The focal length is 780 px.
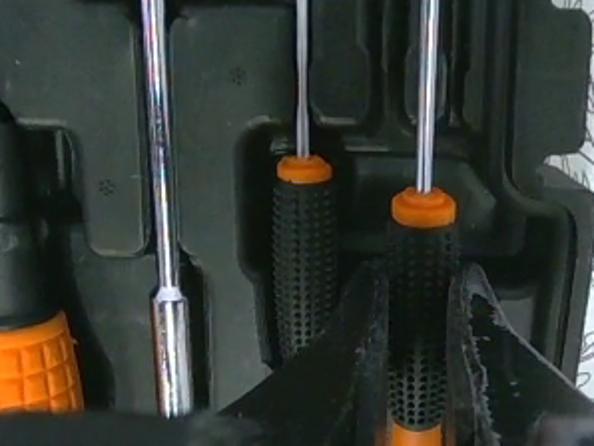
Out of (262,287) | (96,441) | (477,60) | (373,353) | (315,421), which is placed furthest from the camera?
(262,287)

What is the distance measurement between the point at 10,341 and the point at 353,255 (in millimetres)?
73

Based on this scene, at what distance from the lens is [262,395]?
0.09 metres

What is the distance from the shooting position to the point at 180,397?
6.96 inches

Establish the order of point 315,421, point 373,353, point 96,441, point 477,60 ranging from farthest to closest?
1. point 477,60
2. point 373,353
3. point 315,421
4. point 96,441

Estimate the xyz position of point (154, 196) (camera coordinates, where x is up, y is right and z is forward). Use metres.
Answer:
(0.006, -0.028, 0.165)

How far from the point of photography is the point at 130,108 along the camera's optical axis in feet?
0.53

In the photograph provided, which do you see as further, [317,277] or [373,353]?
[317,277]

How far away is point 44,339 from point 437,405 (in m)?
0.08

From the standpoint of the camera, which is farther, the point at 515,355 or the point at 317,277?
the point at 317,277

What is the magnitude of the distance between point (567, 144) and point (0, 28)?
0.11 metres

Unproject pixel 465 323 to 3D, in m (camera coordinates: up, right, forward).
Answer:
(-0.014, 0.024, 0.109)

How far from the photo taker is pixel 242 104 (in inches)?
6.17

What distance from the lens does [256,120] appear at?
15.7cm

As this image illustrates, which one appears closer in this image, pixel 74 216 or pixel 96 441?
pixel 96 441

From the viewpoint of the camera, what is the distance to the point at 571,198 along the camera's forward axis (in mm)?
141

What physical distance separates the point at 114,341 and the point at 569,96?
0.11m

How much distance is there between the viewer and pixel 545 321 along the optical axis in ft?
0.50

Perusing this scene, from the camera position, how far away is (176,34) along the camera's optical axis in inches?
6.12

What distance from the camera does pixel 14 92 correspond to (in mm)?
165

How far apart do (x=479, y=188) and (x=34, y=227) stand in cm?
9.2

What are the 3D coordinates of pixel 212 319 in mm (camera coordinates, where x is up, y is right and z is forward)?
(-20, -17, 171)
